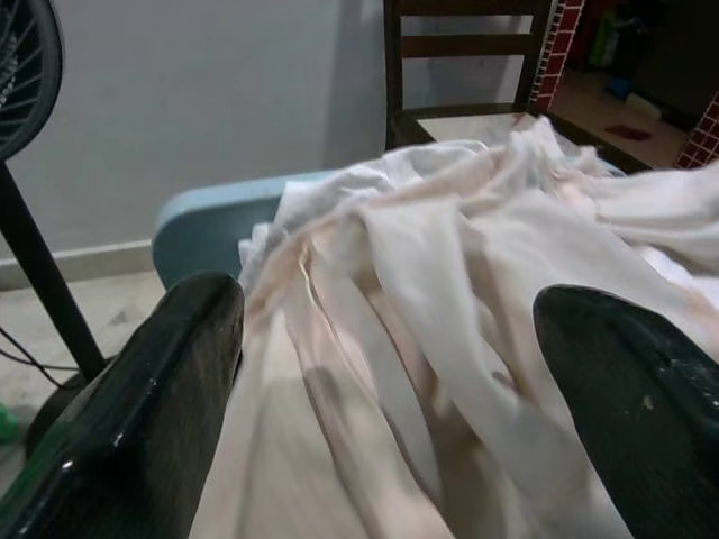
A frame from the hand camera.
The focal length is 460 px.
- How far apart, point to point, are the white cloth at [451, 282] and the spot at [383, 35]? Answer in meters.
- approximately 1.003 m
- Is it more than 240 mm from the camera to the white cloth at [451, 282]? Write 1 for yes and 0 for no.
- 0
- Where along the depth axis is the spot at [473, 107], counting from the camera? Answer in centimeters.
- approximately 101.9 cm
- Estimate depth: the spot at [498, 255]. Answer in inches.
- approximately 5.6 in
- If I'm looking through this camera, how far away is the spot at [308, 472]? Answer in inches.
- approximately 4.9 in
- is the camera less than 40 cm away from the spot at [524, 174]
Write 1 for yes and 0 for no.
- 1
